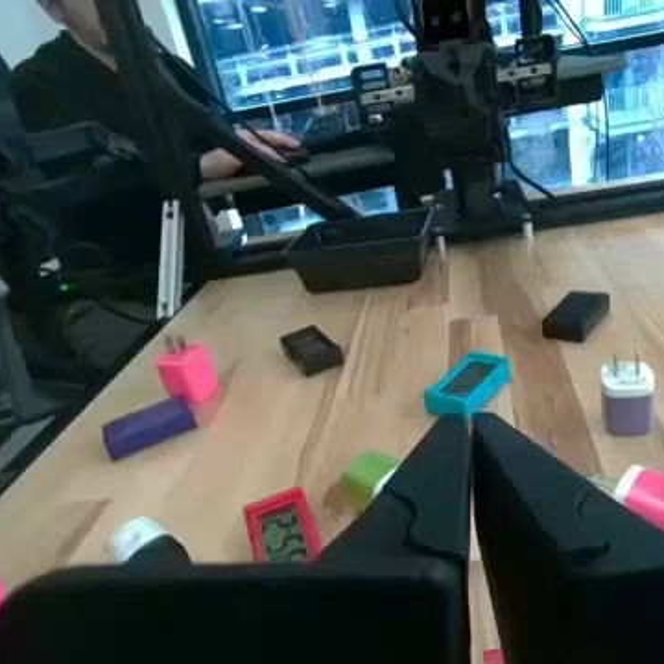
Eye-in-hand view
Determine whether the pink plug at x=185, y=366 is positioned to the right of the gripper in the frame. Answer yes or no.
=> no
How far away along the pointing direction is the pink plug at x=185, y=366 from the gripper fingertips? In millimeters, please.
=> 338 millimetres
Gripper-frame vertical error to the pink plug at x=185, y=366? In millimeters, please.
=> 137 millimetres down
